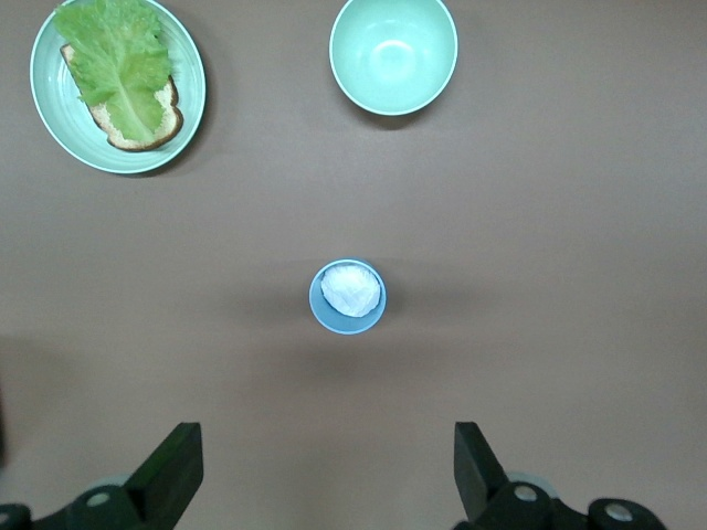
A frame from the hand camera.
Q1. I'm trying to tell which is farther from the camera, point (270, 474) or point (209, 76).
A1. point (270, 474)

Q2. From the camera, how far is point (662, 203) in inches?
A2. 20.5

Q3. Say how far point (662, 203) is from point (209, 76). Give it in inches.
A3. 22.4

